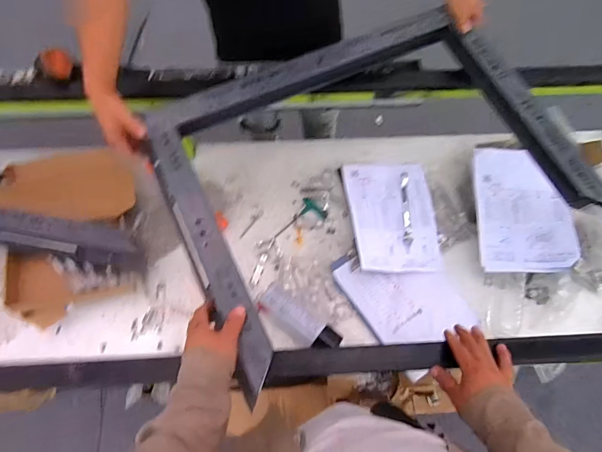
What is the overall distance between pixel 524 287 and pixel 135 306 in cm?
89.4

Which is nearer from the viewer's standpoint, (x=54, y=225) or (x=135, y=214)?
(x=54, y=225)

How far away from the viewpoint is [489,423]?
473 mm

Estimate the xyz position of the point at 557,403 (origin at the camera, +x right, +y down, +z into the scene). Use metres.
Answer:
(1.019, 0.705, 1.460)

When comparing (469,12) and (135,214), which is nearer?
(469,12)

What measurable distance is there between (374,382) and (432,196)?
0.57 meters

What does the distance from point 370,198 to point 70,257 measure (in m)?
0.70

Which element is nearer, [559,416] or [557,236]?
[557,236]

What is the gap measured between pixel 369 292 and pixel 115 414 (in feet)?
3.62

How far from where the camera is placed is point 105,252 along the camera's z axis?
2.650ft

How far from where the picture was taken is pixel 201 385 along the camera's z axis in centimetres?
45.1

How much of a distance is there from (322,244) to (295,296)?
0.14 meters

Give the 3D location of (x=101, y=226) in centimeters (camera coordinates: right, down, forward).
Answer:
(-43.0, 0.3, 80.6)

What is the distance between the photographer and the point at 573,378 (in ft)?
4.53

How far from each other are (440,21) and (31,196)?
1.06 metres

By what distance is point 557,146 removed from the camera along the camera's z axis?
68.0 cm

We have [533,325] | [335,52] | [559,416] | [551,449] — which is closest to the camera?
[551,449]

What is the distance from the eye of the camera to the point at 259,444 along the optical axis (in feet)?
1.65

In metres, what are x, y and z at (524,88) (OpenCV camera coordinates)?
(0.434, -0.266, 0.744)

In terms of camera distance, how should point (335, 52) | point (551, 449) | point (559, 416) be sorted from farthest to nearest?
point (559, 416) > point (335, 52) > point (551, 449)

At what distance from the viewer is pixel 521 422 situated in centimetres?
46.1

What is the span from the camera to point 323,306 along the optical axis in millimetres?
870

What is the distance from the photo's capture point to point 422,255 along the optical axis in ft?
2.91
